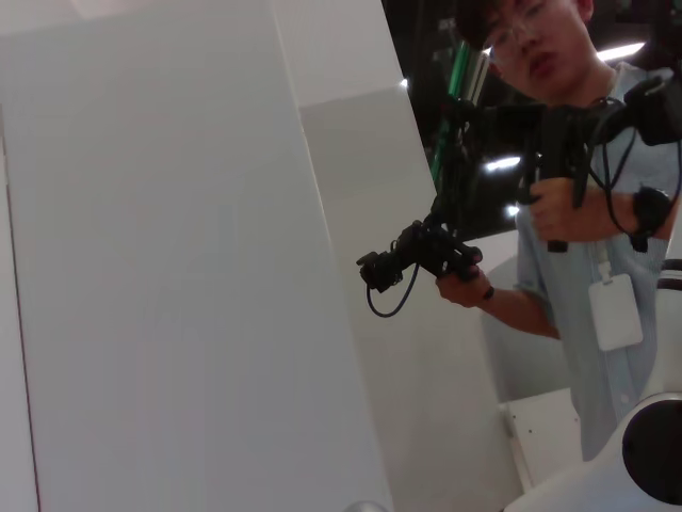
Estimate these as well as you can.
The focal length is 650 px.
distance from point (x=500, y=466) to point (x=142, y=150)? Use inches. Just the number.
50.2

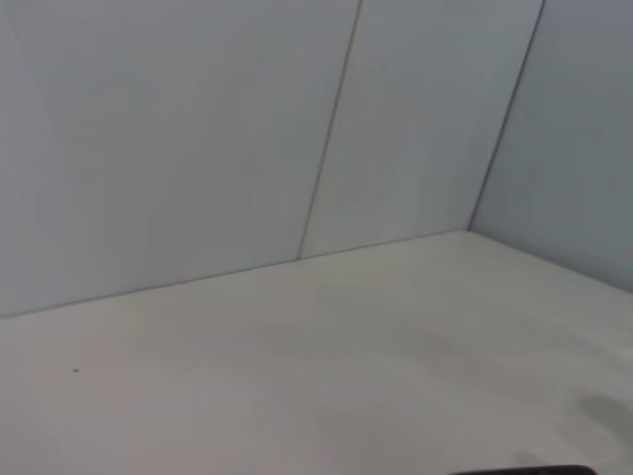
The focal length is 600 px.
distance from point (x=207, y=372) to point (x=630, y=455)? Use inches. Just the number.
10.5

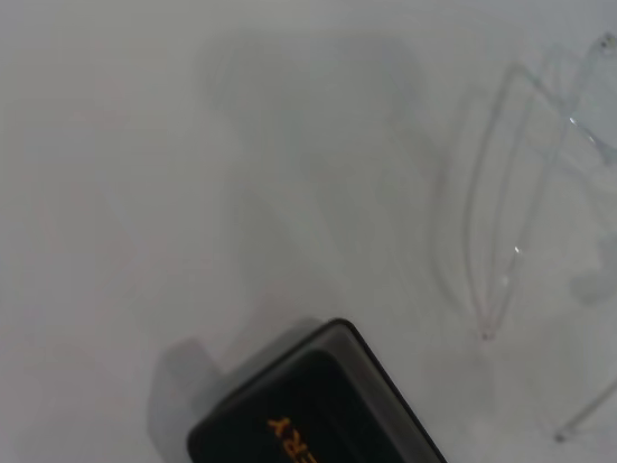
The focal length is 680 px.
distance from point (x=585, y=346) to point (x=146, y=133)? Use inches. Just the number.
8.4

